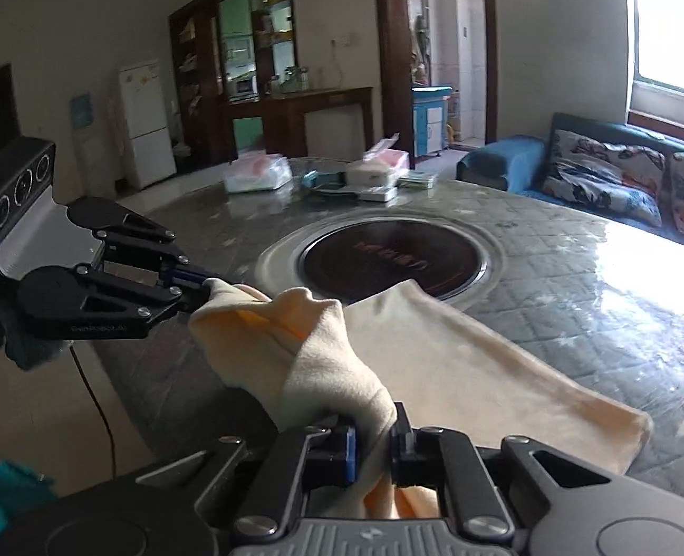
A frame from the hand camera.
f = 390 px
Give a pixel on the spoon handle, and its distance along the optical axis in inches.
not in the image

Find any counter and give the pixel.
(x=635, y=289)

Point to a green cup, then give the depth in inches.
not in view

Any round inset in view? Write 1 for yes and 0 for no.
1

